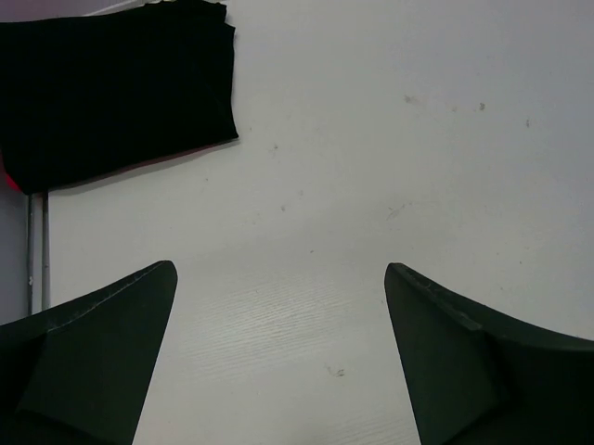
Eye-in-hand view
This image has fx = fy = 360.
Input: Identify the one closer to the camera: pixel (229, 45) or pixel (535, 343).
Output: pixel (535, 343)
Input: Which one's nearer, pixel (513, 57) or pixel (413, 259)?
Output: pixel (413, 259)
Input: Looking at this photo, what's the depth of pixel (137, 215)?
Output: around 43 cm
Input: Now determine: pixel (269, 421) or pixel (277, 19), which is farther from the camera?
Output: pixel (277, 19)
Input: Pixel (413, 259) and pixel (229, 45): distance?
Output: around 38 cm
Input: I need the actual distance from pixel (535, 343) to pixel (269, 421), not the on-screen one.
Output: around 33 cm
